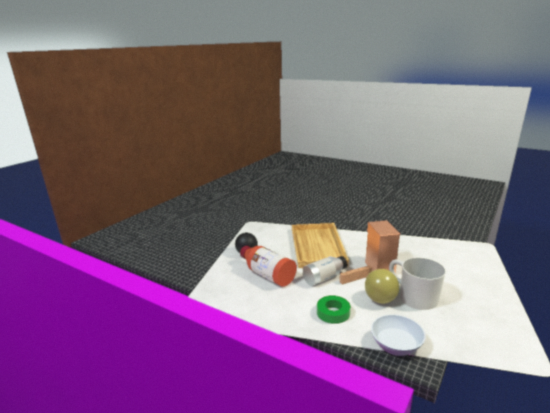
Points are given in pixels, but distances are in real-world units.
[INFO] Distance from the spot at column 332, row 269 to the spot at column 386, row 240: 0.127 metres
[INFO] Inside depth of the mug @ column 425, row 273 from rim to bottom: 0.068 metres
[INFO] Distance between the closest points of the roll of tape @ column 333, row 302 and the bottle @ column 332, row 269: 0.052 metres
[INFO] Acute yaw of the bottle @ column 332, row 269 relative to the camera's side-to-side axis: 32°
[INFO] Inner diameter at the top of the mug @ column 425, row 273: 0.077 metres
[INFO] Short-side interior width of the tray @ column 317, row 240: 0.108 metres
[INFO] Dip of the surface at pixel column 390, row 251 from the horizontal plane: 90°
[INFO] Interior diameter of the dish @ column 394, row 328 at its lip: 0.084 metres
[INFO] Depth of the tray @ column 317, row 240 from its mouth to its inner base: 0.014 metres
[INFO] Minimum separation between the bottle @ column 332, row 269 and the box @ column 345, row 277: 0.010 metres
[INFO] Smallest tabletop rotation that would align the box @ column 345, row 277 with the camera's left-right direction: 24°
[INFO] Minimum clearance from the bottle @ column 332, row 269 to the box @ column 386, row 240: 0.055 metres
